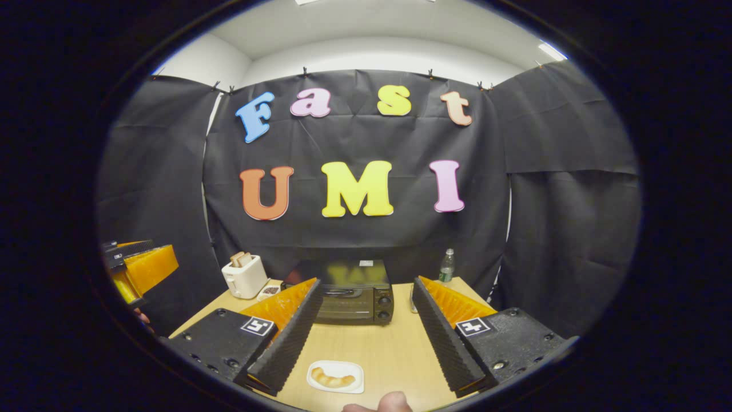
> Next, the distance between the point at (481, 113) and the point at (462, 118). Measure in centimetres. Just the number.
19.4
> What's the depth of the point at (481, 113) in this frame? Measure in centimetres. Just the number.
88.8
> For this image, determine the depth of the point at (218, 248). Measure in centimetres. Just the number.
74.7
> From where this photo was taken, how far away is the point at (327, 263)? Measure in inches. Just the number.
25.6
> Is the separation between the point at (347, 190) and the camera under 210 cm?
yes
